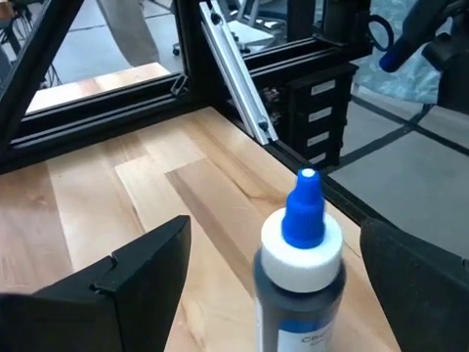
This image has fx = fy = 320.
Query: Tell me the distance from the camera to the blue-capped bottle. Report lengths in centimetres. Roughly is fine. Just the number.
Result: 10
